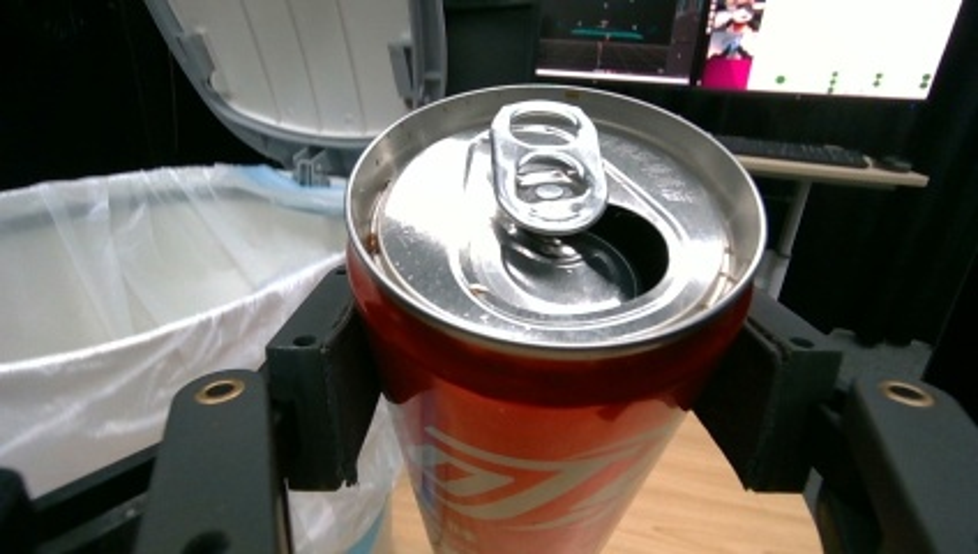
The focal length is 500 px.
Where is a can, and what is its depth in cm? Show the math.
Pixel: (554, 231)
Opposite edges: (365, 318), (743, 318)
Apparent size = 743 - 365 = 378 px
Physical size ≈ 5.4 cm
Depth = focal length × physical size / apparent size = 500 × 5.4 / 378 = 7.1 cm
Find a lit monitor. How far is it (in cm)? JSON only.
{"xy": [748, 38], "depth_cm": 153.9}
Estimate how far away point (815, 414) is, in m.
0.072
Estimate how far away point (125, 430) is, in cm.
13.7
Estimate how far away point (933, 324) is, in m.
1.782
